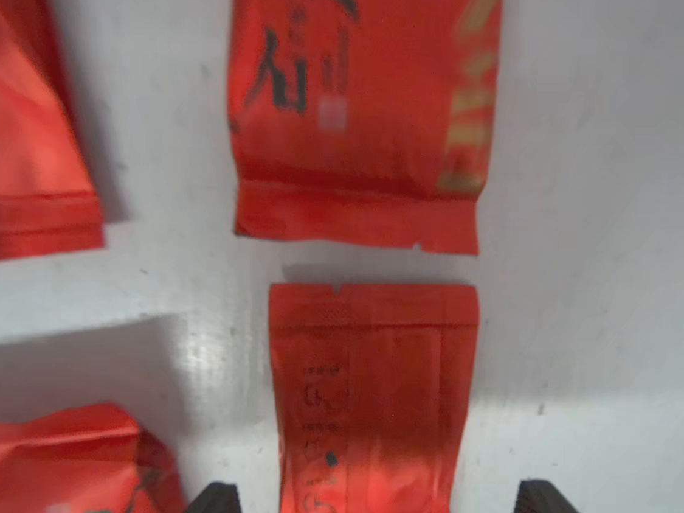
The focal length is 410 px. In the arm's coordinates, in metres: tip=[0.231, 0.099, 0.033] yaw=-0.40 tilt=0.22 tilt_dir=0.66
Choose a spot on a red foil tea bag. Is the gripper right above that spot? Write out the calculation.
Red foil tea bag: at (370, 348)
Spot straight below the gripper: (357, 453)
Error right in the image ≈ 0.003 m
Error up in the image ≈ 0.025 m
Image right, in the arm's axes = (cos(yaw), sin(yaw)) = (cos(-0.40), sin(-0.40)) = (0.921, -0.389)
Image up, in the arm's axes = (-sin(yaw), cos(yaw)) = (0.389, 0.921)
Move = error right * image right + error up * image up = 0.003 * (0.921, -0.389) + 0.025 * (0.389, 0.921) = (0.012, 0.022) m
Goal = tip + move = (0.231, 0.099) + (0.012, 0.022) = (0.243, 0.121) m
Distance to move = sqrt(0.012^2 + 0.022^2) = 0.025 m
Lined up (within 0.02 m)? 0.025 >= 0.02, so no
